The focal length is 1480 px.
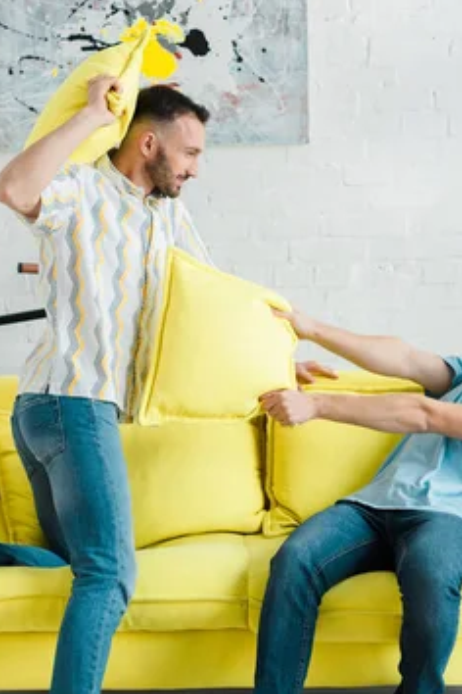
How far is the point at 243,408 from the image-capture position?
10.2 ft

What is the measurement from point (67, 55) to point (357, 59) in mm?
851

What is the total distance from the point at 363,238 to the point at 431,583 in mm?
1760

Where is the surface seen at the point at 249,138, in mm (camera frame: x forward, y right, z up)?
(4355, 55, 616)

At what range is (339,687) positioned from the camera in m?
3.19

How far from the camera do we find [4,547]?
3113 mm

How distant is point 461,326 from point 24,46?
154 centimetres

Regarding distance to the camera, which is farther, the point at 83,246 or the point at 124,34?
the point at 124,34

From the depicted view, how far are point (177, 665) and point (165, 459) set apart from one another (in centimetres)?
49

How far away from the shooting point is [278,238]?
4425 mm

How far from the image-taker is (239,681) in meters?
3.07

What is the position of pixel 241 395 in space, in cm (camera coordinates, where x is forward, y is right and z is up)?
(309, 2, -10)

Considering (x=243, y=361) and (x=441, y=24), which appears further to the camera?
(x=441, y=24)

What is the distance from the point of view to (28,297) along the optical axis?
444 cm

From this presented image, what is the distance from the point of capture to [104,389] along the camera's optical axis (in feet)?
9.60

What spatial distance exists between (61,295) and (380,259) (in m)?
1.70

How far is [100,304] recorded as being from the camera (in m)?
2.95

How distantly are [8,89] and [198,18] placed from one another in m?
0.59

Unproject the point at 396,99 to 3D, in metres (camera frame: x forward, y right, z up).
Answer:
(4.37, 0.49, 0.74)

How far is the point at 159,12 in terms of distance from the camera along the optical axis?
4278 millimetres
